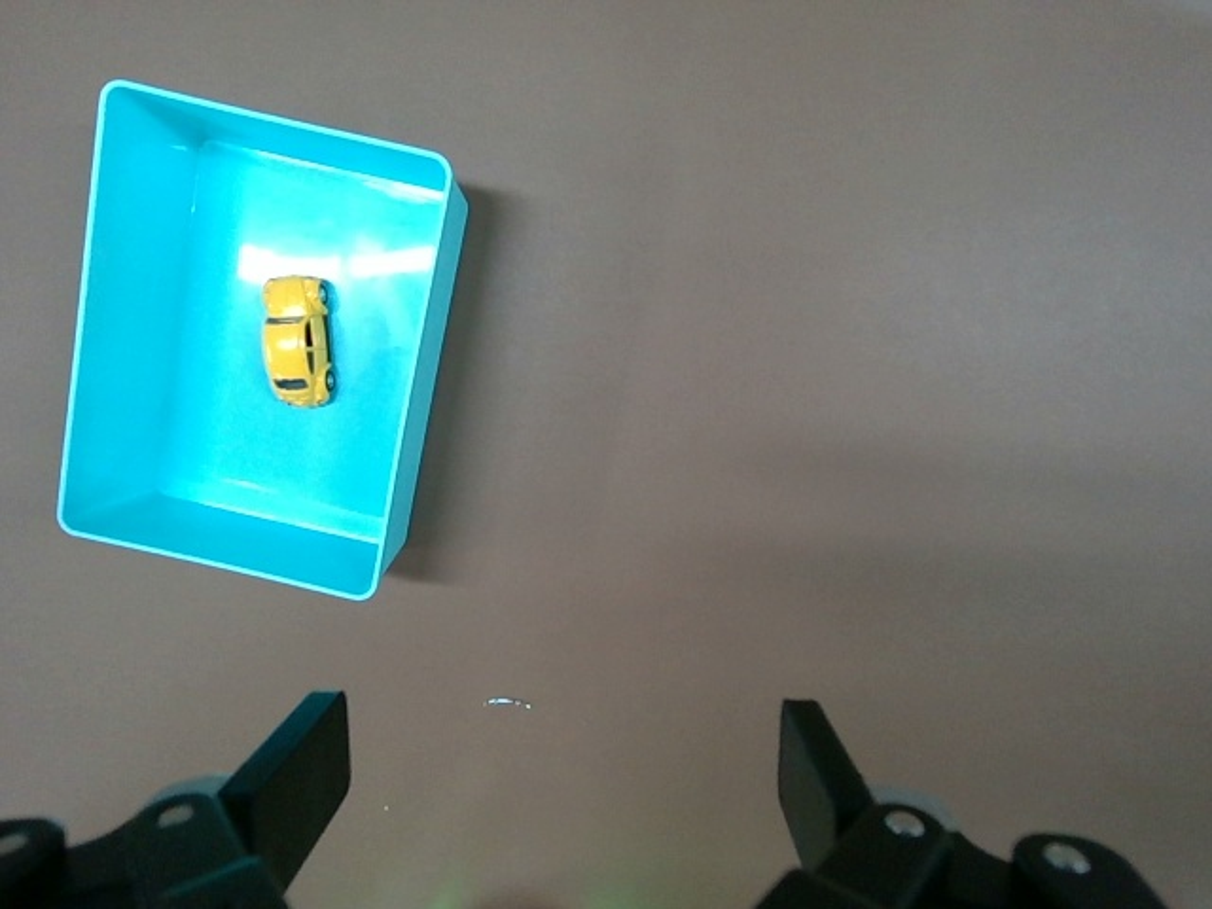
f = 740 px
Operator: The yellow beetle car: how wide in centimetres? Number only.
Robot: 4.7
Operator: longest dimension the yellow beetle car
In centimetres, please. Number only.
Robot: 10.2
